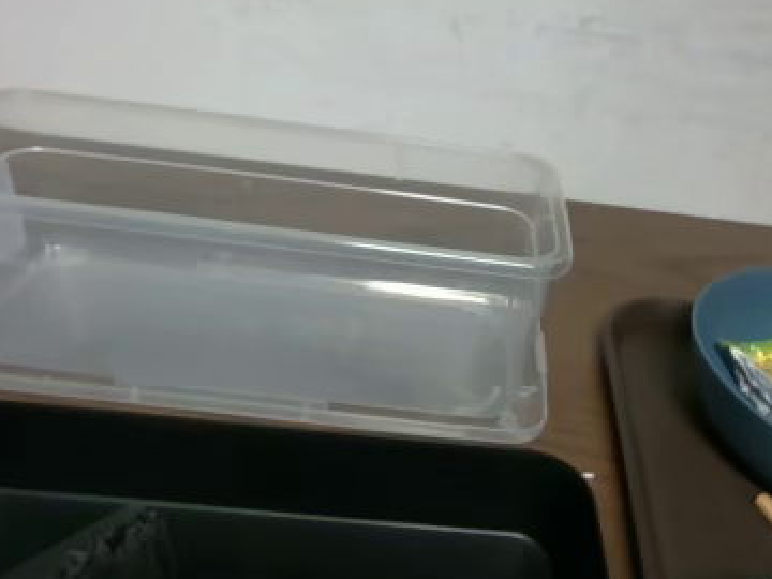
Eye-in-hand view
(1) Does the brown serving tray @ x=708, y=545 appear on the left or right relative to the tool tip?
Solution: right
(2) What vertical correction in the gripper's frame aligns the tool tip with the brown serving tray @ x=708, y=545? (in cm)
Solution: 16.5 centimetres down
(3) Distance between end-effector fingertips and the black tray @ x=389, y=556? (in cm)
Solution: 20.7 centimetres
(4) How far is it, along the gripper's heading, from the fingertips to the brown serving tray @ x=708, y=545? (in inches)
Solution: 6.2 inches
